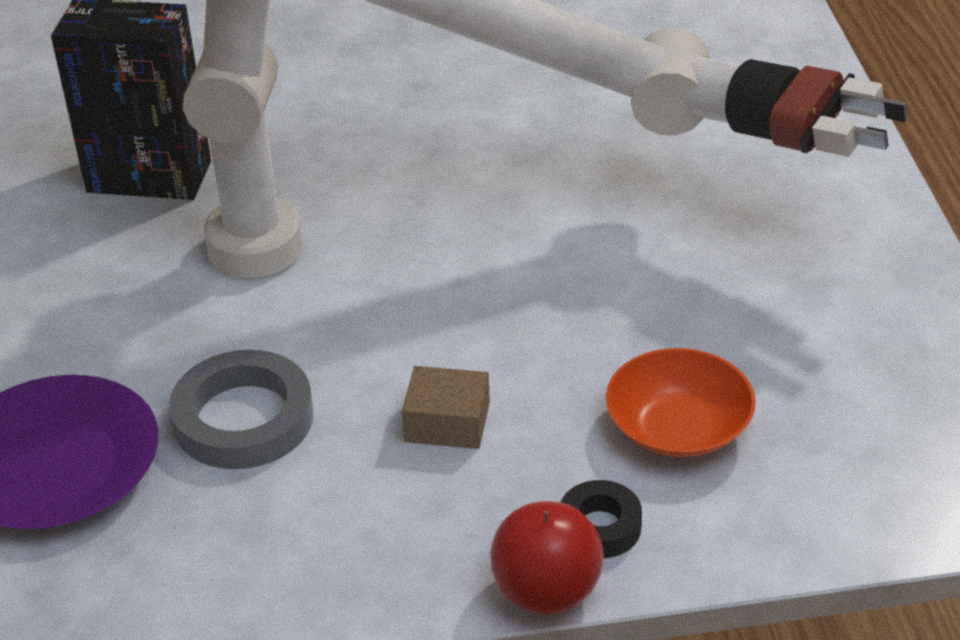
How far away from the viewer does the surface at [799, 182] sit? Report lengths in m. Digits only. 1.68
How far away from the viewer does the box located at [131, 97] sit? Report lengths in m. Digits only. 1.62
How far away from the viewer does the bowl located at [680, 401] sit? Report lengths in m. Digits only. 1.46
How far away from the viewer does the plate located at [70, 448] sit? Report lengths in m. Digits only. 1.44
How far away from the viewer does the surface at [460, 50] sit? Report lengths in m. Digits only. 1.86
How far away from the viewer does the surface at [195, 41] sit? Report lengths in m. Digits only. 1.89
what is distance of the surface at [64, 18] to the camera
Report lengths in m. Digits only. 1.60
Is the surface at [457, 388] in excess of 3.4 metres from the lens? Reply YES or NO. NO.
